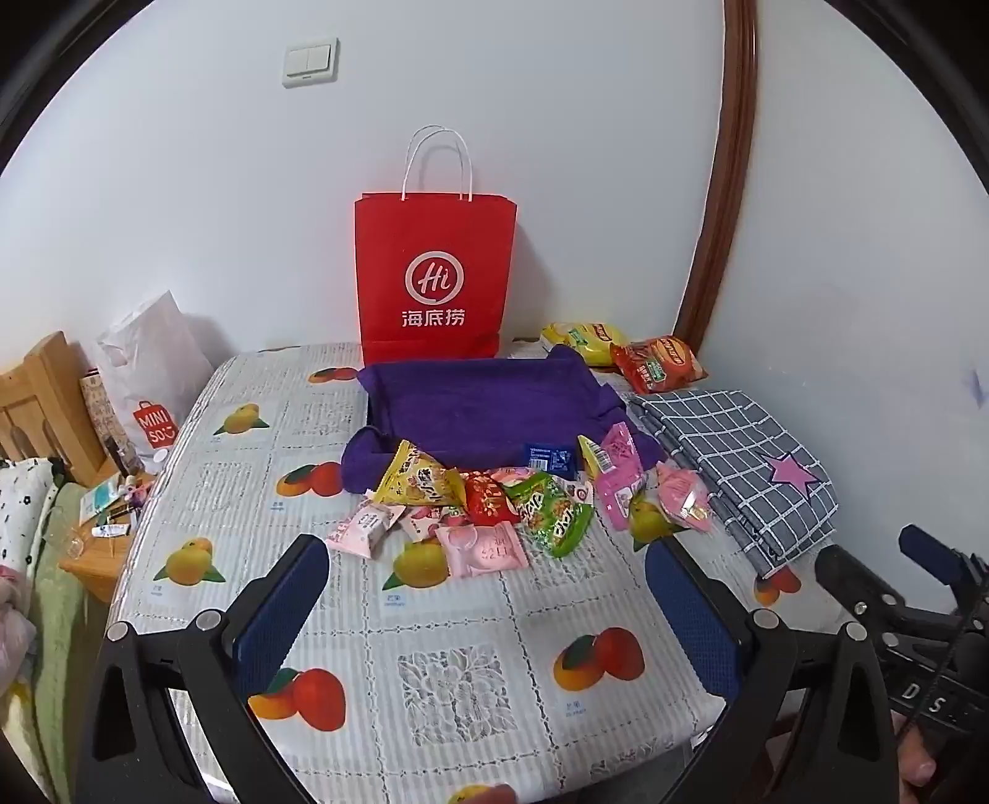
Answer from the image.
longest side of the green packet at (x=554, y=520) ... 8.7 cm
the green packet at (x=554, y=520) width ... 5.8 cm
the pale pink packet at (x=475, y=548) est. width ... 4.3 cm
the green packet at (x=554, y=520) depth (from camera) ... 35.2 cm
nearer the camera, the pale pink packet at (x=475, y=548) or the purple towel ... the pale pink packet
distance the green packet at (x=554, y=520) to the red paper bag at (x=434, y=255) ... 38.3 cm
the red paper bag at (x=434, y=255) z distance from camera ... 48.9 cm
